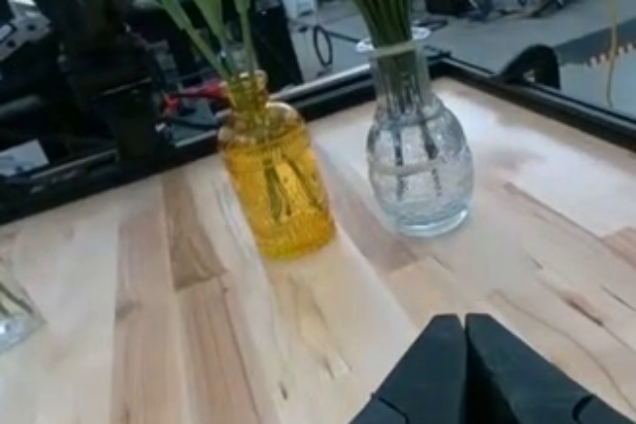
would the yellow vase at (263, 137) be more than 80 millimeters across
no
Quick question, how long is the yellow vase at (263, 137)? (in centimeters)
13.1 centimeters
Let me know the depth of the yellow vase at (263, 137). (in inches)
16.9 inches
